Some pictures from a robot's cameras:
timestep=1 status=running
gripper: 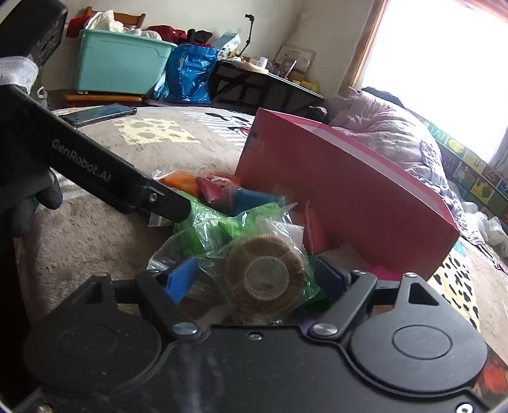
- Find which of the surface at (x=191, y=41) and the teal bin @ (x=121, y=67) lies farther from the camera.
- the surface at (x=191, y=41)
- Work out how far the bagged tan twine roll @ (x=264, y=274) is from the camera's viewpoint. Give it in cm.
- around 14.1 centimeters
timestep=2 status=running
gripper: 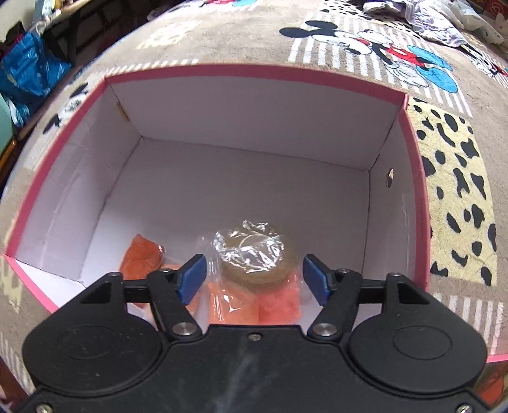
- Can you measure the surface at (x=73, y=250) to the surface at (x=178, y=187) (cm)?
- around 13.9 centimeters
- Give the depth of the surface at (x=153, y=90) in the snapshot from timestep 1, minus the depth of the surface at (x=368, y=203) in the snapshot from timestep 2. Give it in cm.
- 79.6 centimeters
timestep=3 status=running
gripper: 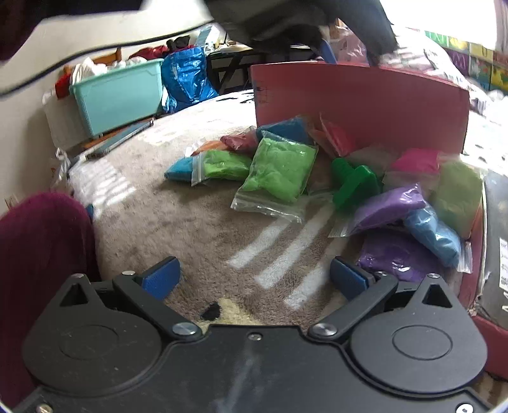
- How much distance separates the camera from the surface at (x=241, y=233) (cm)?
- around 17.6 centimeters
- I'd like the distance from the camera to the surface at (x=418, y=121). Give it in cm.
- around 18.3 centimeters
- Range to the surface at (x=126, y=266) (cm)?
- around 16.1 centimeters
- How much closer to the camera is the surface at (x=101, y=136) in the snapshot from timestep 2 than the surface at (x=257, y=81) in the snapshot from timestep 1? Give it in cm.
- 177.7 centimeters
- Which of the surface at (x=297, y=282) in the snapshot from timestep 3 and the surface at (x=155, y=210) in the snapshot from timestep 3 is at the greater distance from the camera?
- the surface at (x=155, y=210) in the snapshot from timestep 3
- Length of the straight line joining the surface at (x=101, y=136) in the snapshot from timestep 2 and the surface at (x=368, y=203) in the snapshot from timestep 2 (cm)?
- around 28.5 centimeters
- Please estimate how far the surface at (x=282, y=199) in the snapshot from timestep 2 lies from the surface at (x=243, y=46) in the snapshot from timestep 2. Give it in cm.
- around 32.9 centimeters
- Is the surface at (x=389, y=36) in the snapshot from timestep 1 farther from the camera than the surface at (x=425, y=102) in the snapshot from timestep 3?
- yep
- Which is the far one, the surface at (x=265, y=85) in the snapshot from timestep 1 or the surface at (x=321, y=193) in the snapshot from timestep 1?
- the surface at (x=265, y=85) in the snapshot from timestep 1
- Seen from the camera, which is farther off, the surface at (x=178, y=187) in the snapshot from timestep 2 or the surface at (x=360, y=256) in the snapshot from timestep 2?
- the surface at (x=178, y=187) in the snapshot from timestep 2
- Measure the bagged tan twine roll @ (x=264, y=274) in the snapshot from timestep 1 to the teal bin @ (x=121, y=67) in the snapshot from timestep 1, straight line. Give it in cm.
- around 114.6 centimeters
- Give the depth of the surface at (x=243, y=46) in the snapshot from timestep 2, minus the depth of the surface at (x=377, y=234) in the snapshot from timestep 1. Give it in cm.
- 15.1 centimeters
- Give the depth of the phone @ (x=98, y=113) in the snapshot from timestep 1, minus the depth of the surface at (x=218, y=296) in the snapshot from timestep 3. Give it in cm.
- 22.7 centimeters
